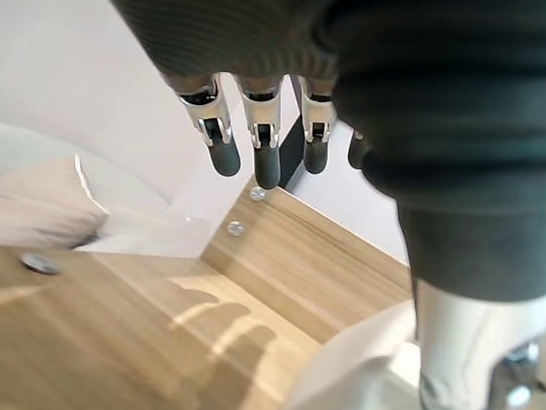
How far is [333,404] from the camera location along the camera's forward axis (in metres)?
0.088

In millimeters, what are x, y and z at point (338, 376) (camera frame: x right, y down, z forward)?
(22, 57, 98)

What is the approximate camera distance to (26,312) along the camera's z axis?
64 millimetres

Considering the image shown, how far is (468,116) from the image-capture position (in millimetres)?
42

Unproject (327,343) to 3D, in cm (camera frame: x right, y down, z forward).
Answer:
(2.5, 6.4, 13.5)

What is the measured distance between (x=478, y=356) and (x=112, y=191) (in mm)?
826

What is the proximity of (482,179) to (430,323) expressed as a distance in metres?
0.033

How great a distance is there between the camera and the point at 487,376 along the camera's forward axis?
0.203 ft

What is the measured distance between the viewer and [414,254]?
58mm

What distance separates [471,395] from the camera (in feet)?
0.211

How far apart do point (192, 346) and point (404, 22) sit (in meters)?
0.090

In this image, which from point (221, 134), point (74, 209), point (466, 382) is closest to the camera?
point (466, 382)

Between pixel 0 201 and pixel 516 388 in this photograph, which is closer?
pixel 516 388

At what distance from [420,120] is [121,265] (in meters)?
0.102

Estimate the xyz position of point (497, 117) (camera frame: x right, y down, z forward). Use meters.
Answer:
(0.031, -0.012, 0.041)

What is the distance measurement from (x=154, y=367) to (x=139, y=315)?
19 millimetres

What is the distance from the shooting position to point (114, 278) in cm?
9.4

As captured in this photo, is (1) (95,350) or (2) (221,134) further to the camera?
(2) (221,134)

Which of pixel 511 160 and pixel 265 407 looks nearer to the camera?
pixel 511 160

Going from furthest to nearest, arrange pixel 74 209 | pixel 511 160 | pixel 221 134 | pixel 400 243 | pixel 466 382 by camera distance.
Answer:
pixel 74 209, pixel 400 243, pixel 221 134, pixel 466 382, pixel 511 160

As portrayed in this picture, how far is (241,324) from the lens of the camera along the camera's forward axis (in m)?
0.118

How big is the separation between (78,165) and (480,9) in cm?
92.1

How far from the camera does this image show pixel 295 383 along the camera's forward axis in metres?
0.104
